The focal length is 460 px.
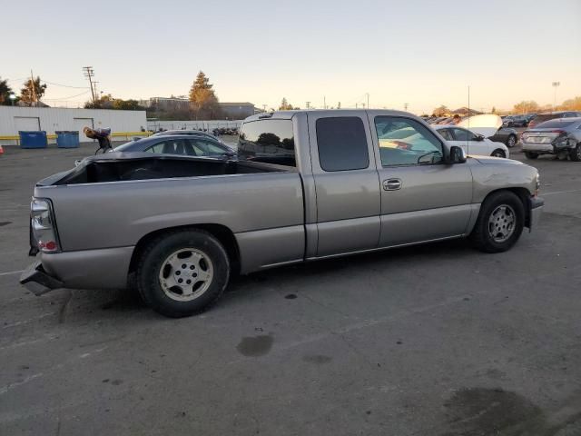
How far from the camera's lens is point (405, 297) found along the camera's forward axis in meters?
4.47

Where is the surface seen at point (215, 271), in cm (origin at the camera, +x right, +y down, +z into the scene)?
(-68, 48, 420)

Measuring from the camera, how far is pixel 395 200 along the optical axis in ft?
16.3

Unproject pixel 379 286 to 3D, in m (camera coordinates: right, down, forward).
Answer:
(0.92, 0.70, 4.77)

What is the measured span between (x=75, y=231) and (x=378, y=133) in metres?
3.12

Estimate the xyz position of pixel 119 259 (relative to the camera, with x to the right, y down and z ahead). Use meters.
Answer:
(-1.42, 0.34, 3.85)

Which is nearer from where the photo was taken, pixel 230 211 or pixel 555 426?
pixel 555 426

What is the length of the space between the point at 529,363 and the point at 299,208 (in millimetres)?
2290

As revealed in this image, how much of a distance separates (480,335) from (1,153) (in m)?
36.8

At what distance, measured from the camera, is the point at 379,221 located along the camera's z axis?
193 inches

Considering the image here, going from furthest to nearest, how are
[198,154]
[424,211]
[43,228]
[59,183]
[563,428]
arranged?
[198,154] → [424,211] → [59,183] → [43,228] → [563,428]

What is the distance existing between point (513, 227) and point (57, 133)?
47168 mm

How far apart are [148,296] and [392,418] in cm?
229

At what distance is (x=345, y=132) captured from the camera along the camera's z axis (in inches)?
191

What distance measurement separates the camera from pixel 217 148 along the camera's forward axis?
11.9 metres

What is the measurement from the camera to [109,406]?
286cm

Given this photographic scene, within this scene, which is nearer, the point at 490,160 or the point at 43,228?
the point at 43,228

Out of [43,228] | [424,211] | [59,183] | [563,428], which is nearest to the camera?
[563,428]

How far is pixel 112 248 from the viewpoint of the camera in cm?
381

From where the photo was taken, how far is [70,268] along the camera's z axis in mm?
3723

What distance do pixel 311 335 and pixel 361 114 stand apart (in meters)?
2.48

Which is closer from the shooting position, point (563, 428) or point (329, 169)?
point (563, 428)

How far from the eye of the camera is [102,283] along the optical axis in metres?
3.89
